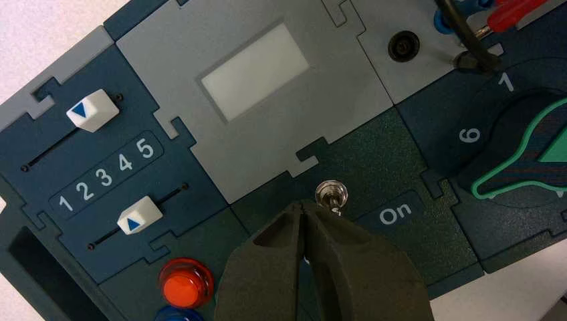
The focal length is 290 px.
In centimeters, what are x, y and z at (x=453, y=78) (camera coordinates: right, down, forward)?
(8.1, -4.0, 13.6)

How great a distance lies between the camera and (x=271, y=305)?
69 mm

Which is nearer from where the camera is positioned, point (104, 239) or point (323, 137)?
point (323, 137)

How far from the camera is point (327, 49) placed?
0.136 m

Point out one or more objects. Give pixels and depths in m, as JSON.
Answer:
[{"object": "top switch", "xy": [331, 194], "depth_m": 0.151}]

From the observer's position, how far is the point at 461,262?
158 mm

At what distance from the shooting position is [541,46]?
0.131 m

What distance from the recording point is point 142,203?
149 mm

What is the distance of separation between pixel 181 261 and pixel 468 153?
16.4 centimetres

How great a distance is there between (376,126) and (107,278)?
17.7 cm

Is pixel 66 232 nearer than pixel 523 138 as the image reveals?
No

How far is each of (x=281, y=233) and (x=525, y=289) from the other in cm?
28.0

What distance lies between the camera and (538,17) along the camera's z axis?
12.8 cm

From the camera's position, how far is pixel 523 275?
251 millimetres

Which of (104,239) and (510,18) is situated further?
(104,239)

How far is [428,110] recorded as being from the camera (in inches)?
5.50

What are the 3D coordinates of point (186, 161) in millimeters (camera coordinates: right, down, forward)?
(-50, -1, 152)

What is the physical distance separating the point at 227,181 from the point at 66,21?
0.363 ft
